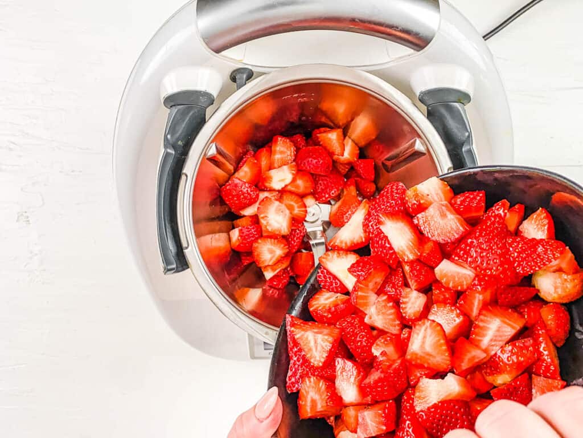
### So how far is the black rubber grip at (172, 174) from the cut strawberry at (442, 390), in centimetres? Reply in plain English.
About 21.2 cm apart.

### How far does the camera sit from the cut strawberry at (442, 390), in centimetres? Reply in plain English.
Looks like 37.7 cm.

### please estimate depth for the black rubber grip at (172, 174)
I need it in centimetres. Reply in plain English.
Roughly 47.9 cm.

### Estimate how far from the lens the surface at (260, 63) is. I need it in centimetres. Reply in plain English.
It's 50.7 cm away.

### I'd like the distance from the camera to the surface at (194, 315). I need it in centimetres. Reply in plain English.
It's about 55.8 cm away.

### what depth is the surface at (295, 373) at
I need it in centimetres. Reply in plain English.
Close to 40.8 cm.

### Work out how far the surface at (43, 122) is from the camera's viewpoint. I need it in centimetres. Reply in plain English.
Around 62.4 cm.

